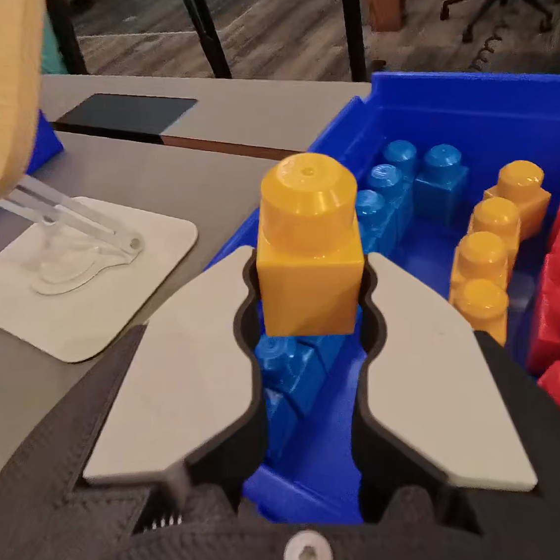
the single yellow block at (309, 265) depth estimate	11cm
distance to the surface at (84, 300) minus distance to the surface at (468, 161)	7cm
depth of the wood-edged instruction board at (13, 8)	18cm
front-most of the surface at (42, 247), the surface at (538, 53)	the surface at (42, 247)
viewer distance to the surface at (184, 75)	281cm
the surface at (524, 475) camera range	6cm
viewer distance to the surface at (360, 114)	30cm
